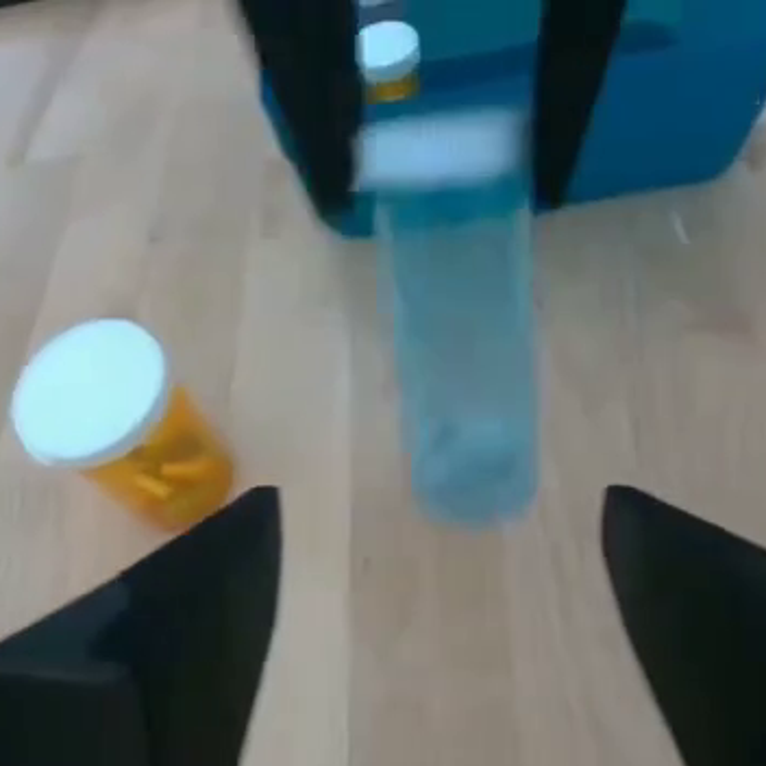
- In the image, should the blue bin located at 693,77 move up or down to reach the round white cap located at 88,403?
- Down.
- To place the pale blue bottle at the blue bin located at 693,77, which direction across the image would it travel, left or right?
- Right.
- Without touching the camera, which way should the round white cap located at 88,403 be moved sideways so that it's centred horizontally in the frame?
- Right.
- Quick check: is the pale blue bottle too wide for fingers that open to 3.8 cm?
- No.
